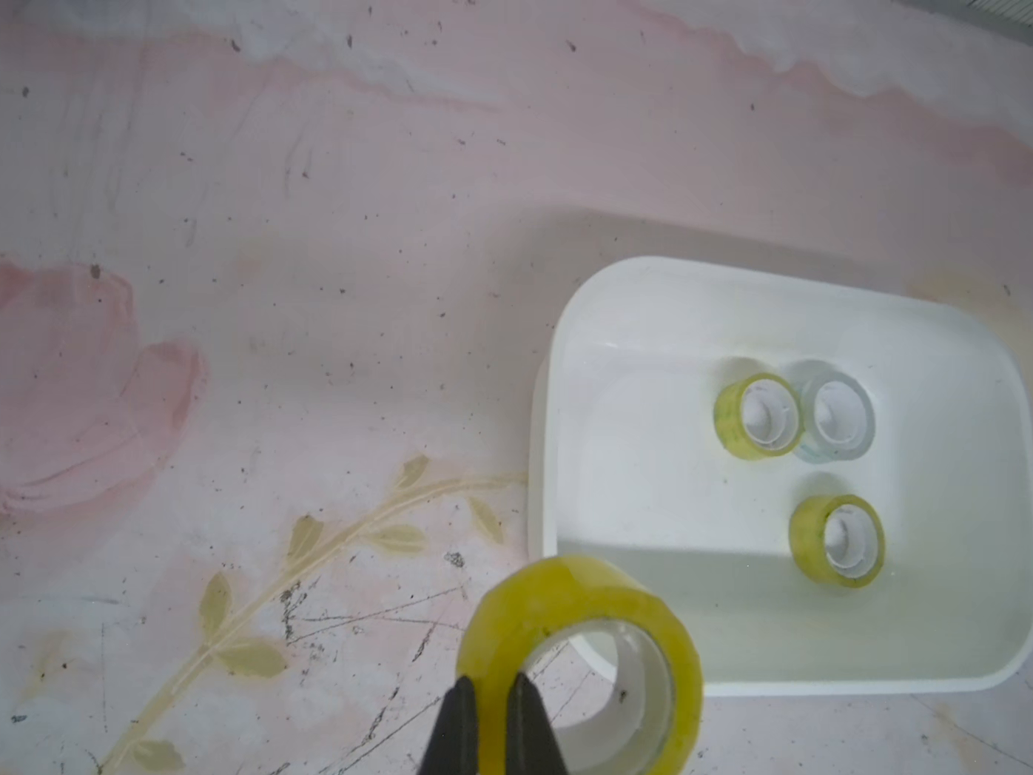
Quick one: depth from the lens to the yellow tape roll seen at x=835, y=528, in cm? 28.4cm
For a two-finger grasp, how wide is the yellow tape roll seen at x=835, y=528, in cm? 5.0cm
